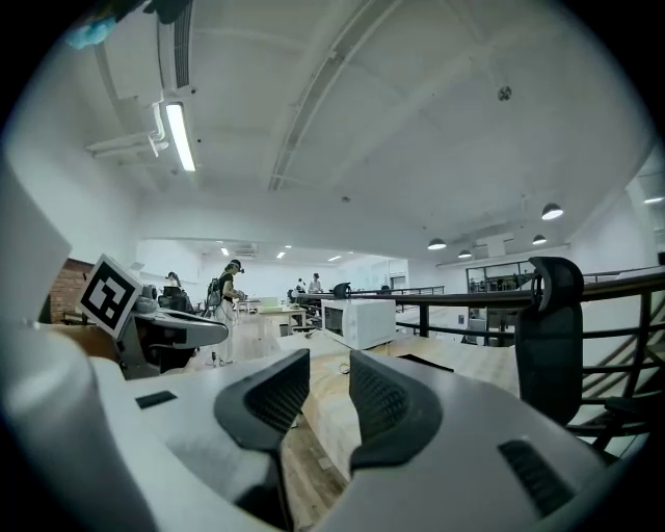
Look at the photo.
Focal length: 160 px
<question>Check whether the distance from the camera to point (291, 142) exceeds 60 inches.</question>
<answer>yes</answer>
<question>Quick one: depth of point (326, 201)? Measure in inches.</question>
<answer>142.2 inches</answer>
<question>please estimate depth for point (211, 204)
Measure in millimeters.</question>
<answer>2580 millimeters</answer>
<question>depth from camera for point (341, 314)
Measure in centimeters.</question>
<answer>87.7 centimeters</answer>
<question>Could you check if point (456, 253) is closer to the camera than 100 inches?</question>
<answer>no</answer>
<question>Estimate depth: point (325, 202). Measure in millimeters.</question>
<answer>3602 millimeters</answer>
